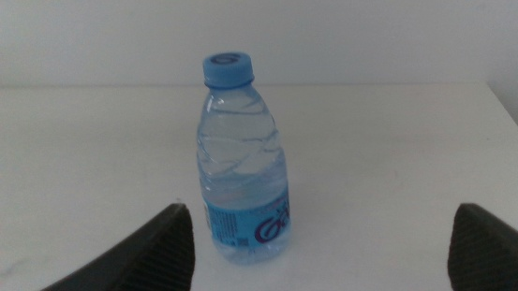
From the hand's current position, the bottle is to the left.
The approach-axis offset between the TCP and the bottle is 158 millimeters.
